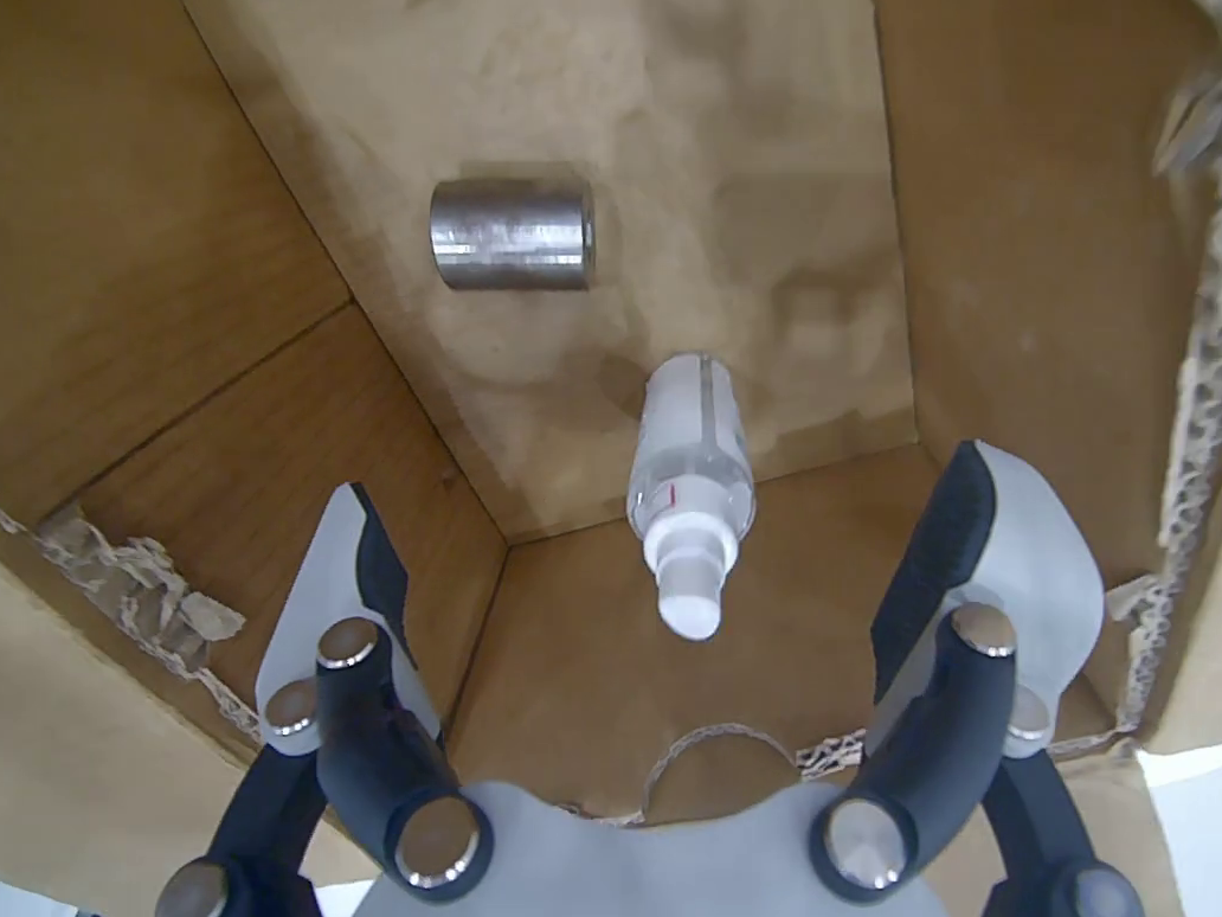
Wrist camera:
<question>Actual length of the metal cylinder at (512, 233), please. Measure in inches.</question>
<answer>Approximately 2.2 in</answer>
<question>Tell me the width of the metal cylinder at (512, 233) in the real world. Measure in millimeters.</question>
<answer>Approximately 39 mm</answer>
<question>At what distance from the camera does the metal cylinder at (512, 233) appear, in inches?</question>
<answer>Approximately 7.5 in</answer>
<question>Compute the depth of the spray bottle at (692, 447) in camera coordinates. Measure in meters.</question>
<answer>Approximately 0.180 m</answer>
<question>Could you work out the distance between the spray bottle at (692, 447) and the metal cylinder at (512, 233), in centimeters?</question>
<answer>Approximately 9.5 cm</answer>
